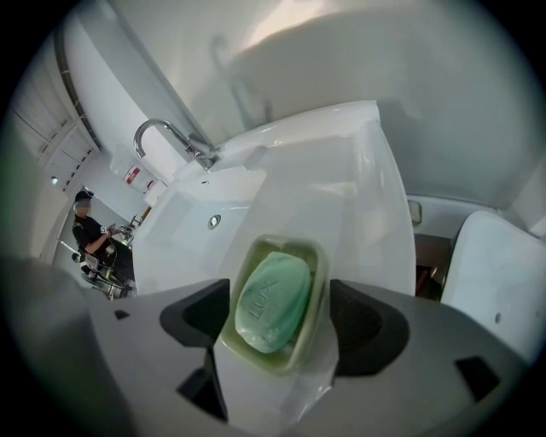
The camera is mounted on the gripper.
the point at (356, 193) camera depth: 15 cm.
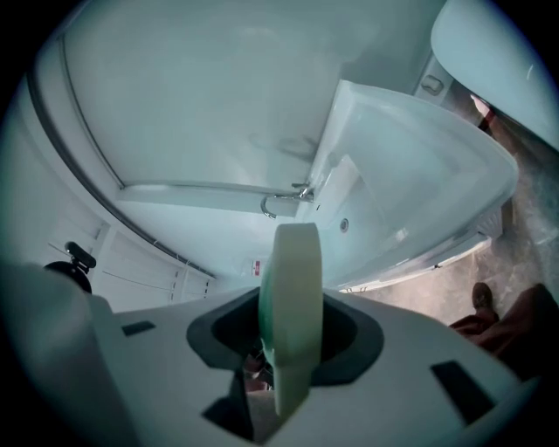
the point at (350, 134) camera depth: 36 cm.
